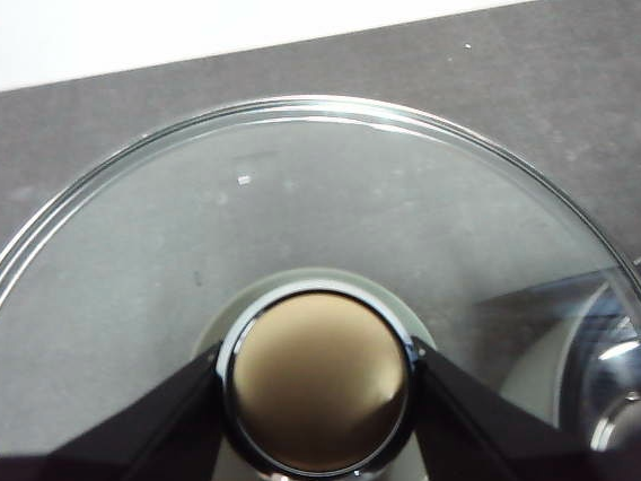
How much deeper does pixel x=8, y=64 sit in the image than pixel x=459, y=287? Reply in plain English. The depth gap between pixel x=459, y=287 and the farther pixel x=8, y=64 is 10.2 cm.
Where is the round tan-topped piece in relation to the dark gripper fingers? It is between the two dark gripper fingers.
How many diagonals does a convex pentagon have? A convex pentagon has five diagonals.
Estimate the real-world distance between pixel x=459, y=287 and pixel x=8, y=64. Reply in plain English. A string stretched from pixel x=459, y=287 to pixel x=8, y=64 would measure 51.1 cm.
Work out how far the lid located at x=288, y=241 is from pixel x=119, y=444. Reply in plain English. As the crow flies, the lid located at x=288, y=241 to pixel x=119, y=444 is 39.8 cm.
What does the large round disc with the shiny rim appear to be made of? It appears to be made of clear glass or plastic, with a metal rim.
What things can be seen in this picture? A clear round lid with a tan-topped knob, dark gripper fingers, a shiny rounded object at the right, a grey surface and a white area at the top.
From the camera's point of view, is the lid located at x=288, y=241 more than 22 cm away? Yes.
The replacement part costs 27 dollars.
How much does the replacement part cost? 27 dollars
